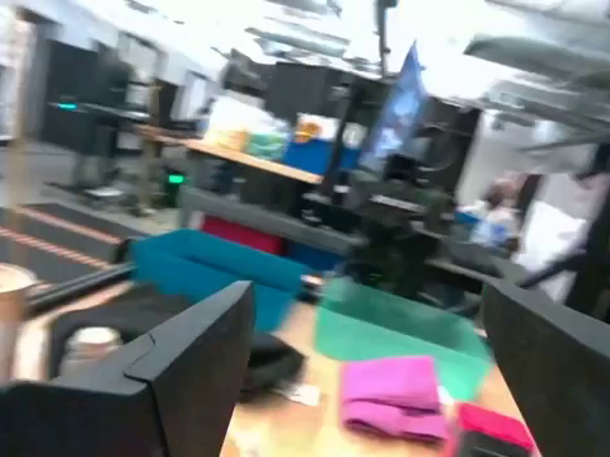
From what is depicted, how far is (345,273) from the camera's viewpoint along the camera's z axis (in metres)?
0.791

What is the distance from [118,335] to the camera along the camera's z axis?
41.2 cm

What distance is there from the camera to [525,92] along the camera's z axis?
4.563 meters

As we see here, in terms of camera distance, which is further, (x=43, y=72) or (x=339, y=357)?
(x=43, y=72)

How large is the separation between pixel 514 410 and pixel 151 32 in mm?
5902

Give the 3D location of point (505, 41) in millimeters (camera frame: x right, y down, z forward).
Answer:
(2012, -1883, 4033)

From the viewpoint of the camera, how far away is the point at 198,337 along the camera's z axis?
2.96 inches

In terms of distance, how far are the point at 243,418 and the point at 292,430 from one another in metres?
0.051

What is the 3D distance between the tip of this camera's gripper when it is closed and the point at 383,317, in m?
0.647

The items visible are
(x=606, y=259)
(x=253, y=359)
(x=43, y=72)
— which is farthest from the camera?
(x=43, y=72)

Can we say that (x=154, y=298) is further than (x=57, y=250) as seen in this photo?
No

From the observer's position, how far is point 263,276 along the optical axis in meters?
0.781

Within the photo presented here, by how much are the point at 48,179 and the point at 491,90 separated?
5.049 metres

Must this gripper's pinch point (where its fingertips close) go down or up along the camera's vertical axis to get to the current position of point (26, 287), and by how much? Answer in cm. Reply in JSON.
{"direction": "down", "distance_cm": 2.6}

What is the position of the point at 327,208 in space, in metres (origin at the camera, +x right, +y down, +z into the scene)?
(0.075, -0.064, 1.360)

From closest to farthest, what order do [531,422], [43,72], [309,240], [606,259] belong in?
1. [531,422]
2. [606,259]
3. [309,240]
4. [43,72]

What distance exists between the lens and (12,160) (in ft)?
16.362

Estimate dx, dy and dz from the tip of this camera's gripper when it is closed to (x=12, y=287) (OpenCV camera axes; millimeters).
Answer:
(-236, 25, 210)

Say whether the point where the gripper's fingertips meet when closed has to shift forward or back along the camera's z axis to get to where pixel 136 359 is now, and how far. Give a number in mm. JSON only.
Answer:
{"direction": "back", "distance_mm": 43}

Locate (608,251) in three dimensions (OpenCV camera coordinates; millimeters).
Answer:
(511, 40, 665)

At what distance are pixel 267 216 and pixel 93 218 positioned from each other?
2.194m

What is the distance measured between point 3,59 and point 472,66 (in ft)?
17.931

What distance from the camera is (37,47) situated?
503.0 centimetres

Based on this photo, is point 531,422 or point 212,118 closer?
point 531,422

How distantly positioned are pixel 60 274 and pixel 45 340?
2516mm

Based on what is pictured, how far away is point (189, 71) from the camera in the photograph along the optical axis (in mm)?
5402

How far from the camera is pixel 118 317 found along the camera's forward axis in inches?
17.21
